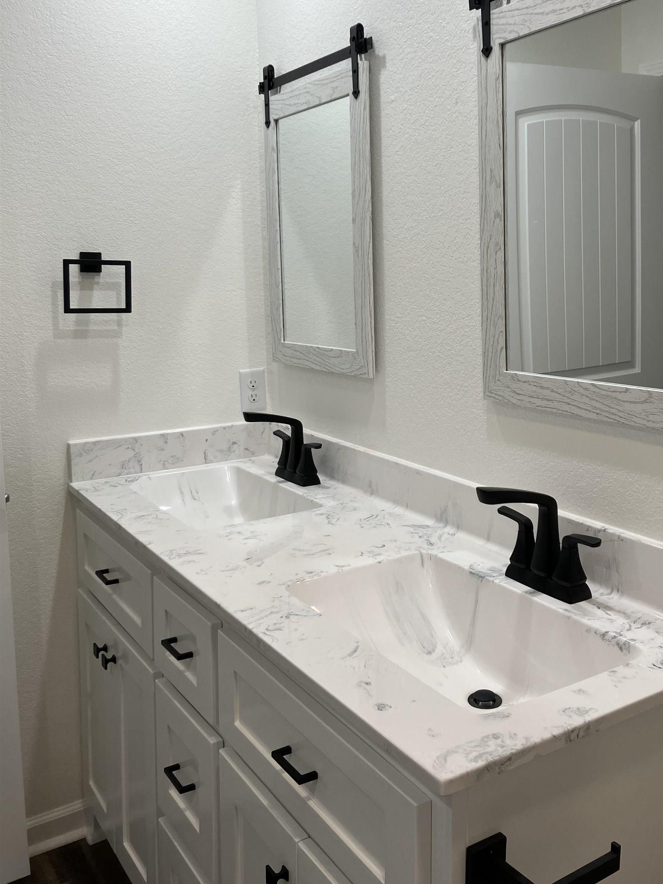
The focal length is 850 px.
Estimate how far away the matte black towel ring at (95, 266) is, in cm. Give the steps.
Edges: (63, 282), (131, 282)
True span ~ 16.9 cm
Span in the image = 131 - 63 = 68 px
Distance from the camera = focal length * true span / span in the image = 850 * 16.9 / 68 = 211.2 cm
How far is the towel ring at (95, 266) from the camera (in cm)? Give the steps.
Edges: (63, 282), (131, 282)
True span ~ 16.9 cm
Span in the image = 131 - 63 = 68 px
Distance from the camera = focal length * true span / span in the image = 850 * 16.9 / 68 = 211.2 cm
